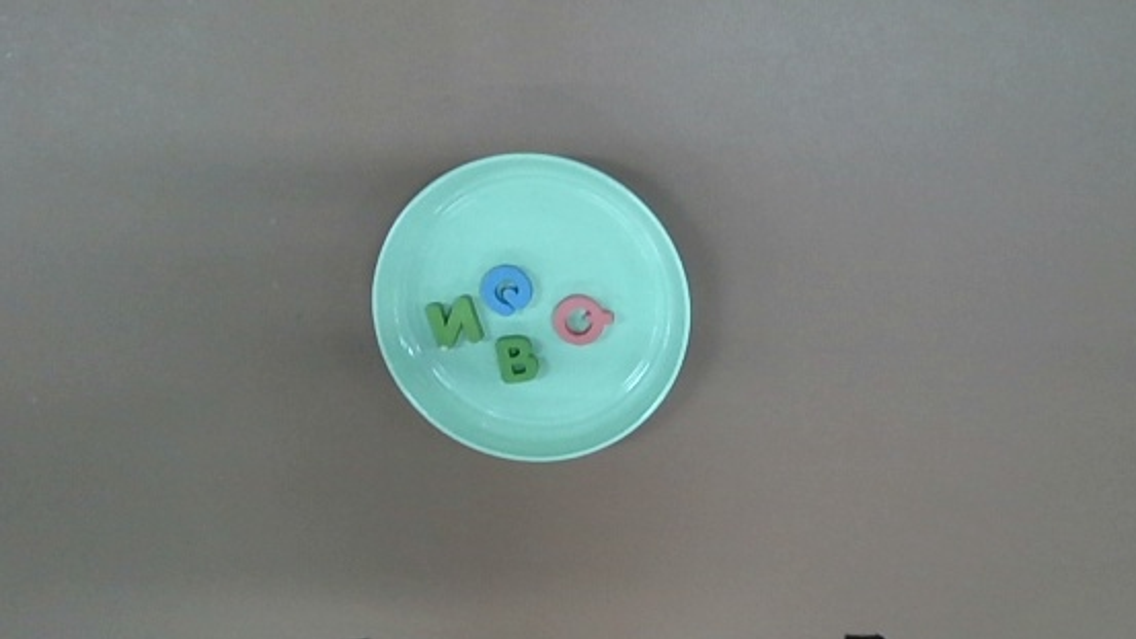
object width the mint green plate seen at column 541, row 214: 19.8 centimetres
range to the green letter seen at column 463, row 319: 51.5 centimetres
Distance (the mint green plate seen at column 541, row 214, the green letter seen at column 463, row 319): 8.5 centimetres
